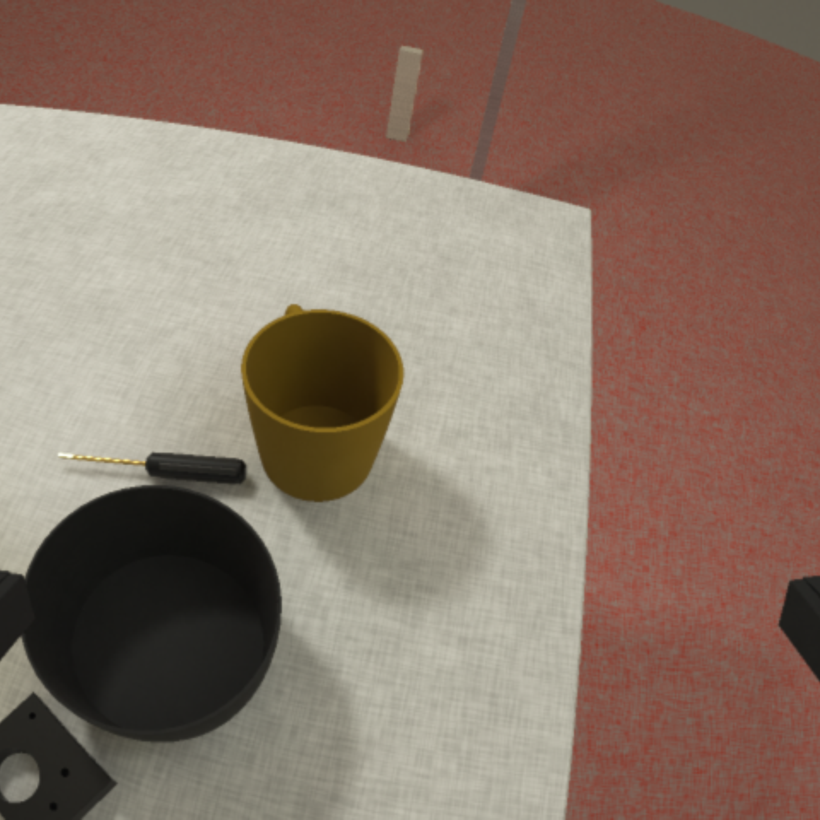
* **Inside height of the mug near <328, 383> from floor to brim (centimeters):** 7.9
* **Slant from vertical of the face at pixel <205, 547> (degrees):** 13
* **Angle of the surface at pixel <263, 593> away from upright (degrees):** 10
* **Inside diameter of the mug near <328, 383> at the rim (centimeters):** 8.5
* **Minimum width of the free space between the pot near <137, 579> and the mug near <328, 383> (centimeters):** 4.7
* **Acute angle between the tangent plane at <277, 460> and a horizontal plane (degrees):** 83
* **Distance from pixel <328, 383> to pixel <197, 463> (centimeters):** 9.9
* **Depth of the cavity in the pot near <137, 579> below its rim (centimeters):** 5.9
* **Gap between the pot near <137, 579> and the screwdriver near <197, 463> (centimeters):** 4.6
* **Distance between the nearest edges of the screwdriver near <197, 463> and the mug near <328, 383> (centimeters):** 0.9
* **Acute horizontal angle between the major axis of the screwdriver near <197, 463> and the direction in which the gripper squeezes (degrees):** 2
